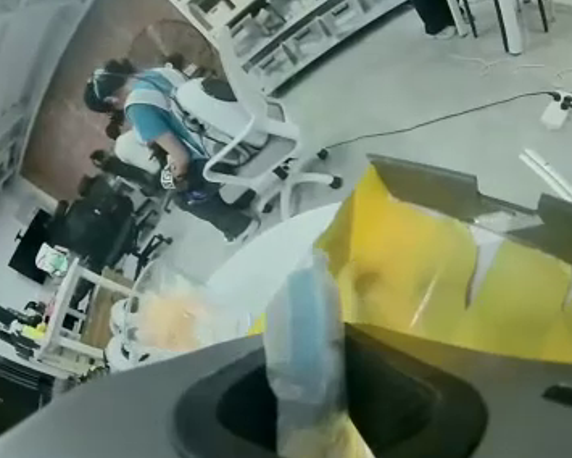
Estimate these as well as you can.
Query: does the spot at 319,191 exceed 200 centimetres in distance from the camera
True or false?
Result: False.
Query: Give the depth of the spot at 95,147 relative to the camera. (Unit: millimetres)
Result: 3106 millimetres.
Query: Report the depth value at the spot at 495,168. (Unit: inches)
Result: 28.4 inches.
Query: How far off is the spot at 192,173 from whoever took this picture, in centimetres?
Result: 103.7 centimetres.
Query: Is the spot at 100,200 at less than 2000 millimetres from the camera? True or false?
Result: False.
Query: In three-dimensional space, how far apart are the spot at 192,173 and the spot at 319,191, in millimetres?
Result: 658 millimetres.
